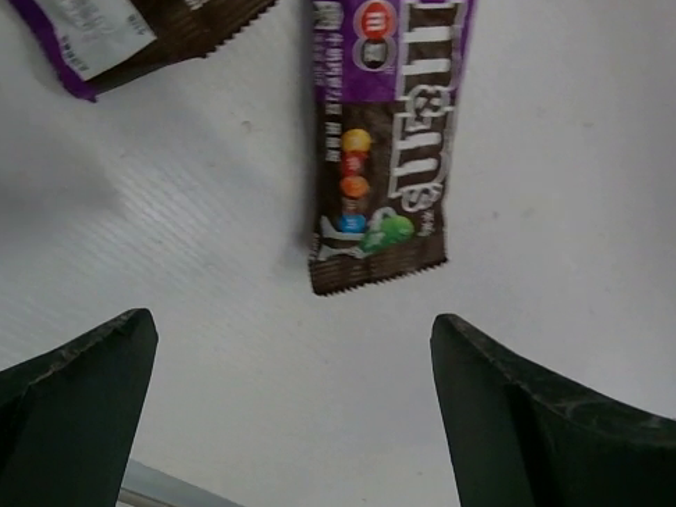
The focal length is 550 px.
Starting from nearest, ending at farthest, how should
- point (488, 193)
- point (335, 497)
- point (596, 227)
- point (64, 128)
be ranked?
point (64, 128) → point (488, 193) → point (596, 227) → point (335, 497)

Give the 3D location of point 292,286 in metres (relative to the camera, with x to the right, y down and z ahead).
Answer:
(-0.018, 0.013, 0.219)

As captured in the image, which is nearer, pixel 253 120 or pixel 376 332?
pixel 253 120

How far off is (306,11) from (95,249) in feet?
0.333

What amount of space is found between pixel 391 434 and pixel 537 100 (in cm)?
18.5

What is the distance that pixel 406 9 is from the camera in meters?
0.163

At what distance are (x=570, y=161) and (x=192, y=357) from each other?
0.187m

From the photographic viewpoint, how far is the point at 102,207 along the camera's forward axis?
17.0 centimetres

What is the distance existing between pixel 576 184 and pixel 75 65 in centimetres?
21.8

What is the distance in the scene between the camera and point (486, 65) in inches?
8.09

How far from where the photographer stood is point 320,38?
0.164 metres

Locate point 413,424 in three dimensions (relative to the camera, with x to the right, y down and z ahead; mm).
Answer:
(42, 95, 304)

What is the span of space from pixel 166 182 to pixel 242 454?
0.146 m

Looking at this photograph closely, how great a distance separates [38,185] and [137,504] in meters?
0.163

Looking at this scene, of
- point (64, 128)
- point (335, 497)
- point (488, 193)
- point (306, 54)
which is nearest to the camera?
point (64, 128)

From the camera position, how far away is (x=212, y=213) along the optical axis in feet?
0.613

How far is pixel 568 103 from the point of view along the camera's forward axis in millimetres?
232

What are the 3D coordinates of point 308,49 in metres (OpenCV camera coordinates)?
(-0.010, -0.065, 0.173)

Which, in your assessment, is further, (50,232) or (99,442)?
(50,232)

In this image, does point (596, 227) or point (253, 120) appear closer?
point (253, 120)

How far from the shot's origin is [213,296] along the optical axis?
205mm

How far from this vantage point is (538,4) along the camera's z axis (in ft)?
0.662

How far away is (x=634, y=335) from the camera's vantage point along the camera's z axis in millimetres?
359
